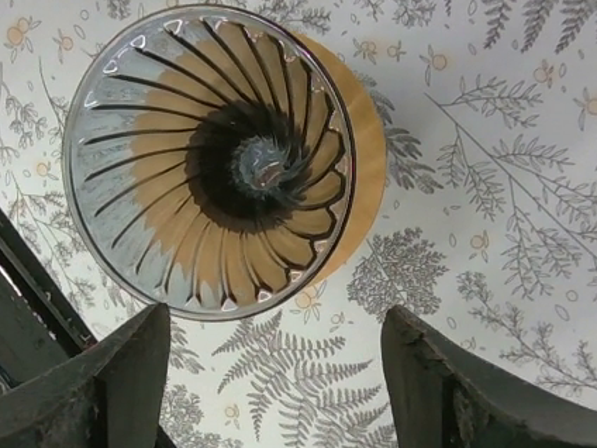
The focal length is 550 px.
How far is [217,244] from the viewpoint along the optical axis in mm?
239

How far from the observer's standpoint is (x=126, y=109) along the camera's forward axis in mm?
213

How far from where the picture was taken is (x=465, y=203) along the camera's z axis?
1.087 ft

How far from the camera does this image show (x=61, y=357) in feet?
1.338

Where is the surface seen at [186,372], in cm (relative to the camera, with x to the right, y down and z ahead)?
(-8.0, 10.6, 38.7)

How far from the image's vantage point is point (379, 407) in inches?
14.10

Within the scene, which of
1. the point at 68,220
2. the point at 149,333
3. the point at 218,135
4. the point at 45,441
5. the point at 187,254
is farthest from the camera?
the point at 68,220

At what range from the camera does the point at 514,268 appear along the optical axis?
12.97 inches

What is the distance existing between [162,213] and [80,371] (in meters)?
0.142

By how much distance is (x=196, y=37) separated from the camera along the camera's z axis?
197 mm

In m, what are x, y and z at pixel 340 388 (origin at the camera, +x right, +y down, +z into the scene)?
(0.028, 0.109, 0.362)

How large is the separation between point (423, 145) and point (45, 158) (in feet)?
0.856

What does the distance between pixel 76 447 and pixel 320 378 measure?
0.979 ft

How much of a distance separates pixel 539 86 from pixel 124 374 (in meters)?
0.290

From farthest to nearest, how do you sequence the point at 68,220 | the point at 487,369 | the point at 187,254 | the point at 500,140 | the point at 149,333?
the point at 68,220
the point at 500,140
the point at 187,254
the point at 149,333
the point at 487,369

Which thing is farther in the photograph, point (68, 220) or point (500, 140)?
point (68, 220)

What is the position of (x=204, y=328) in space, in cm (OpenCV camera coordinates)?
(-6.5, 7.3, 37.9)

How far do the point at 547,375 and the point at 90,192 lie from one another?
0.281 meters

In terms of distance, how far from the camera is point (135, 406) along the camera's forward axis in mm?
111

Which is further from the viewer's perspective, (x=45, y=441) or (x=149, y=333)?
(x=149, y=333)

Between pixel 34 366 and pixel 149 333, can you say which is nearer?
pixel 149 333

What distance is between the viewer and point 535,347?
0.332 metres

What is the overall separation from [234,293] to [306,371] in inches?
6.98
